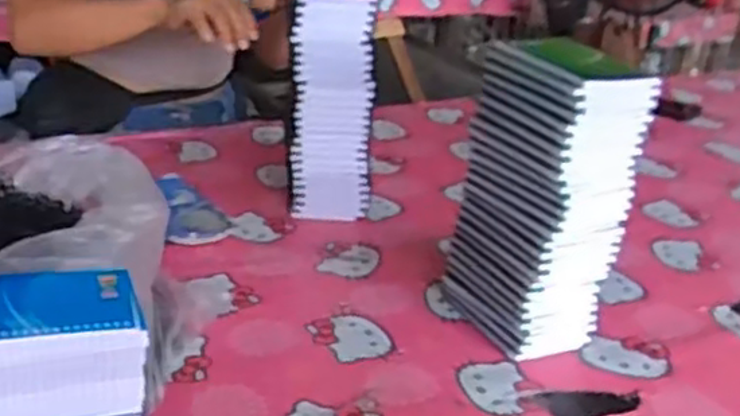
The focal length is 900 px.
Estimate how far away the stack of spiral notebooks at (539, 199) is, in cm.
86.8
